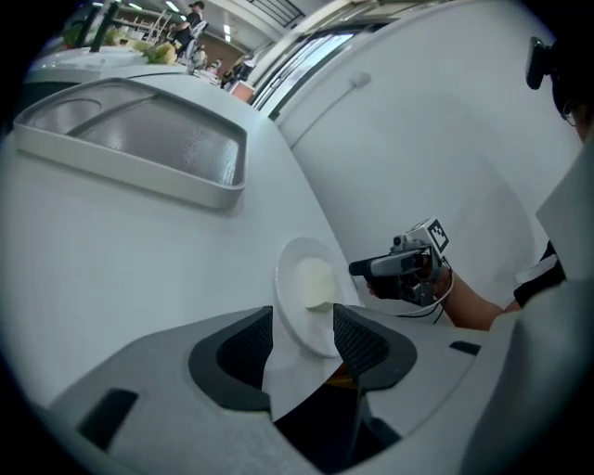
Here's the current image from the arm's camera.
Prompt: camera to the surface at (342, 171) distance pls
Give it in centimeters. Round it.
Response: around 49 centimeters

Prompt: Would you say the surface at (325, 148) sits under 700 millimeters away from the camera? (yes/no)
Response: yes

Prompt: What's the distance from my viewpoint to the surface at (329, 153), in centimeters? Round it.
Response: around 53 centimeters

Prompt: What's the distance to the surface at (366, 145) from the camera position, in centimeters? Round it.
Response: around 43 centimeters

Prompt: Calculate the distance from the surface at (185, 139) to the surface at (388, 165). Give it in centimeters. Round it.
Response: around 52 centimeters

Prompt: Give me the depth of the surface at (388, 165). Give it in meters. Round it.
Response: around 0.38 meters

